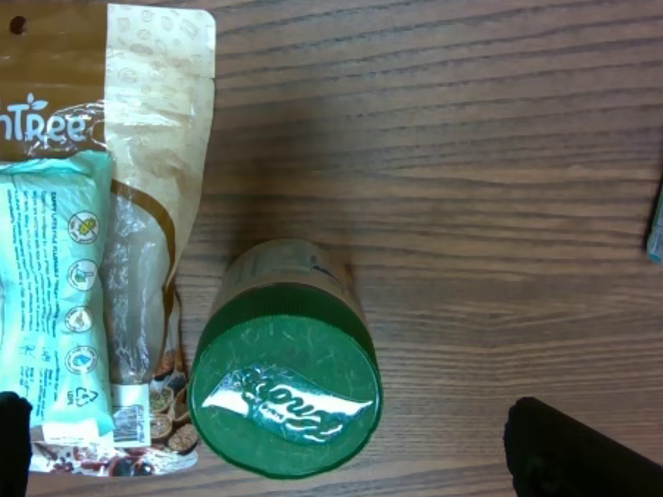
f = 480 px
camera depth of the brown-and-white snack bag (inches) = 7.6
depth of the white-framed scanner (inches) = Not found.
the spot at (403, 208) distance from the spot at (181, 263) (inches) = 4.3
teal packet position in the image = (11, 283)
